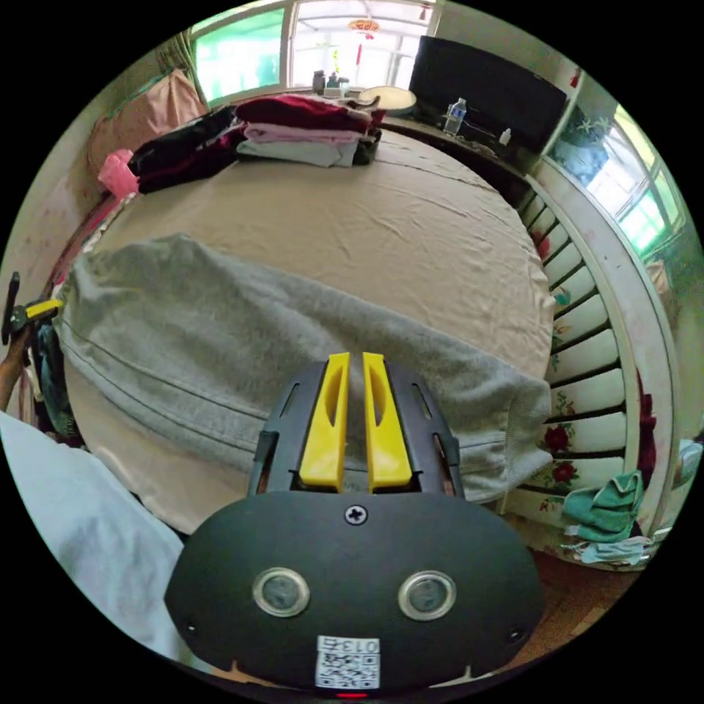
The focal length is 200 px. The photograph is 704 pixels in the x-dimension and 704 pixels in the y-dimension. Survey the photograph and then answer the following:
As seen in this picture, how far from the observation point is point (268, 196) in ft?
1.150

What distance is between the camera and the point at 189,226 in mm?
309

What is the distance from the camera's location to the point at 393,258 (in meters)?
0.319

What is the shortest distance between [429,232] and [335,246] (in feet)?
0.659

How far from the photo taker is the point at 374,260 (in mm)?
313

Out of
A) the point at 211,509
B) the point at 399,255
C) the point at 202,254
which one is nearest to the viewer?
the point at 211,509

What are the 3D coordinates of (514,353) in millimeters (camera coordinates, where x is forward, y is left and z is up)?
(293, -280, 6)

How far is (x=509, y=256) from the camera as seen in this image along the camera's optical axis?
1.247 ft

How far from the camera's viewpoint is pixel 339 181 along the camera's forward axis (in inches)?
15.29

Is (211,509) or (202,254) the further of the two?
(202,254)

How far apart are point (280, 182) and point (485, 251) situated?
0.507 meters

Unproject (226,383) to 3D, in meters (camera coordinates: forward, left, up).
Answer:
(0.210, 0.147, -0.030)

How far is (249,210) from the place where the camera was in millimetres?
331

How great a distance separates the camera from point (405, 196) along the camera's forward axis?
396mm

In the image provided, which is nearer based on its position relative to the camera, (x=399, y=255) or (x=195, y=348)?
(x=195, y=348)

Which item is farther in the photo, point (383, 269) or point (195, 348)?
point (383, 269)

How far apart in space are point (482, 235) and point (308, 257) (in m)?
0.420

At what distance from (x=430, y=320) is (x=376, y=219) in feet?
0.769

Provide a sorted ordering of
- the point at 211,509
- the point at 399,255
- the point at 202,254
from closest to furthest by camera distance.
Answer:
1. the point at 211,509
2. the point at 202,254
3. the point at 399,255

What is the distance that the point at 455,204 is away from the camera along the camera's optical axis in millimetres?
419

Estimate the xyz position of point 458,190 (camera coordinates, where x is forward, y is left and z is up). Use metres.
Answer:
(0.459, -0.324, 0.516)

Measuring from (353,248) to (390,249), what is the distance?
0.066 m

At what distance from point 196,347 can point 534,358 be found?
1.791 ft
